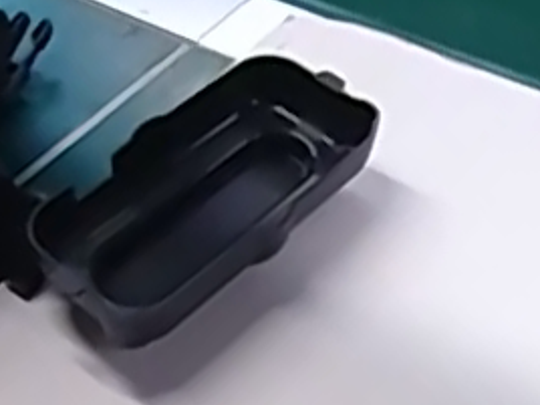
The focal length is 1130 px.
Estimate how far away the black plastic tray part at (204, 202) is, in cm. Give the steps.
Edge pixels: (62, 299), (341, 80)
True size ≈ 10.6 cm
Size in the image = √((341 - 62)² + (299 - 80)²) = 355 px
Depth = focal length · true size / size in the image = 1130 · 10.6 / 355 = 33.7 cm
